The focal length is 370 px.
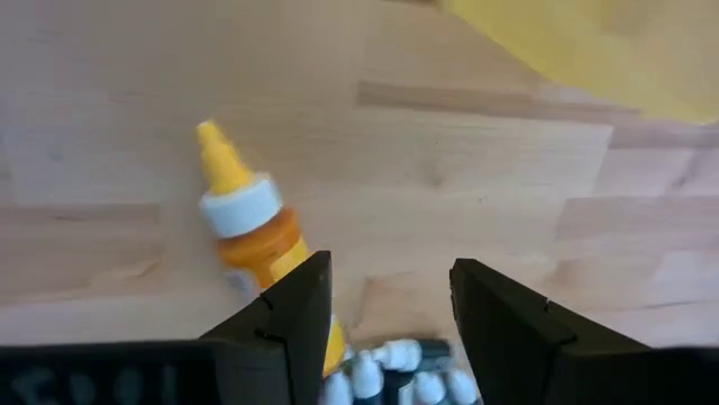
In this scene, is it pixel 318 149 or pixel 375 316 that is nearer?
pixel 318 149

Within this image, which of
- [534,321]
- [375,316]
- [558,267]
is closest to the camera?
[534,321]

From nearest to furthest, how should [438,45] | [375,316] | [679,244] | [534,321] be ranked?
1. [534,321]
2. [438,45]
3. [375,316]
4. [679,244]

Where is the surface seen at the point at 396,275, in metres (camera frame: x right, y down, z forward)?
(0.018, 0.038, 0.199)

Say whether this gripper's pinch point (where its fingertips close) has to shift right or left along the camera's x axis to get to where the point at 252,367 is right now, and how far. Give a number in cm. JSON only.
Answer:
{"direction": "left", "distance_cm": 2.3}

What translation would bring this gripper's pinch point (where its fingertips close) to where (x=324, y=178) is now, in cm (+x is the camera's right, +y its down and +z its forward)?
(-2.8, -3.2, 5.6)

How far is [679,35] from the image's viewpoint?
19.5 centimetres

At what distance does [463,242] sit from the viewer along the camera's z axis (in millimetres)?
204

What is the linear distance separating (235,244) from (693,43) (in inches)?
10.28

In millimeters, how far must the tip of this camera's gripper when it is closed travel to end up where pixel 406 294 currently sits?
102

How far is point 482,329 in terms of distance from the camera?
84 mm

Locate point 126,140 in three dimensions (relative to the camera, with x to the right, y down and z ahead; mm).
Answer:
(-90, -25, 137)

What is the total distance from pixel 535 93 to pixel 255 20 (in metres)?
0.136

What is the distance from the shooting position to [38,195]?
0.443 ft

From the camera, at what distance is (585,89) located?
7.50 inches

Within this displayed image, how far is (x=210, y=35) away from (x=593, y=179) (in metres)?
0.216

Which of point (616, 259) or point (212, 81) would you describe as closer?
point (212, 81)

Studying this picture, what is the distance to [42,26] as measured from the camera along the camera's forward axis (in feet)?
0.386

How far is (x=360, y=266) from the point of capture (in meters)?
0.189

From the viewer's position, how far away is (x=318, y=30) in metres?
0.142

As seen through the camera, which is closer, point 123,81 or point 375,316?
point 123,81

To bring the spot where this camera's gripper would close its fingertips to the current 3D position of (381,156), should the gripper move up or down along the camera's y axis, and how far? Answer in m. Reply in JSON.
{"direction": "up", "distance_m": 0.042}

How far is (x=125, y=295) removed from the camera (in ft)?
0.521

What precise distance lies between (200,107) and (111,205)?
0.175ft

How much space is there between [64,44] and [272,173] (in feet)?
0.269

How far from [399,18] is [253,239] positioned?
10.7 cm

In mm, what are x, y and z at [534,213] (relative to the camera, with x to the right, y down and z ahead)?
(100, 4, 212)
